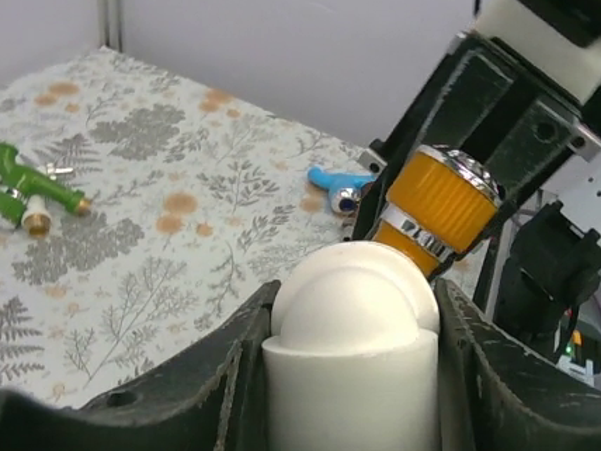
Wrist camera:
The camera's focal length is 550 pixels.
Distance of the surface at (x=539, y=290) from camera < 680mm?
yes

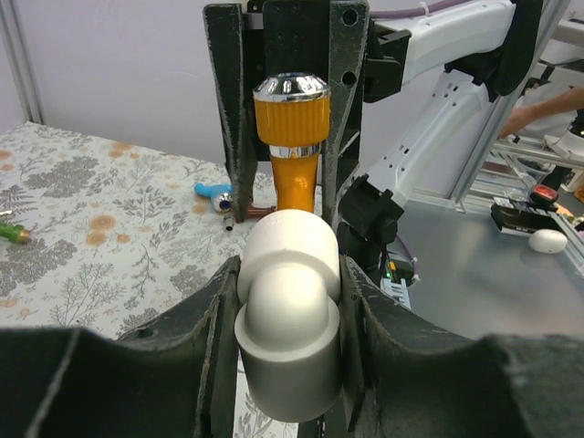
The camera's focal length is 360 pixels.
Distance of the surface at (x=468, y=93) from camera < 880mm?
yes

